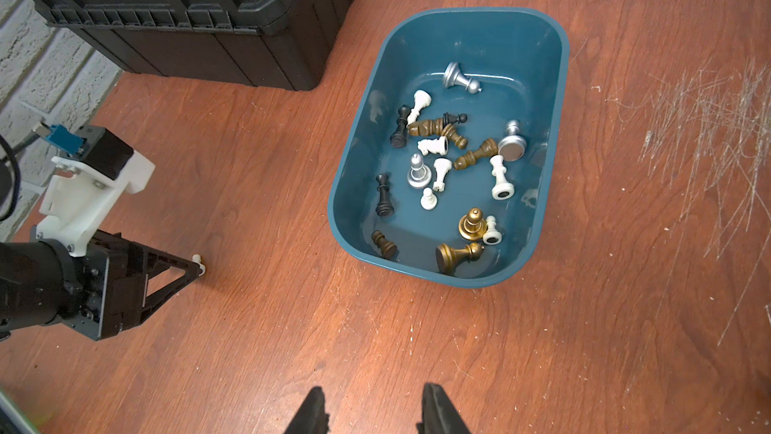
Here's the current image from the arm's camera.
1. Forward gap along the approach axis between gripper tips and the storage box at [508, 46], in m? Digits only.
0.27
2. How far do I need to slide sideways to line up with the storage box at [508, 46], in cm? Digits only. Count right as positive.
12
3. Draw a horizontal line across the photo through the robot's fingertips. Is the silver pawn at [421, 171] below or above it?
above
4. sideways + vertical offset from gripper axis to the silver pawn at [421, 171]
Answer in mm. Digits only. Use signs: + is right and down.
38, -22
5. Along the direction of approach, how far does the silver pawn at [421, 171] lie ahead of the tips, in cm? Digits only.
22
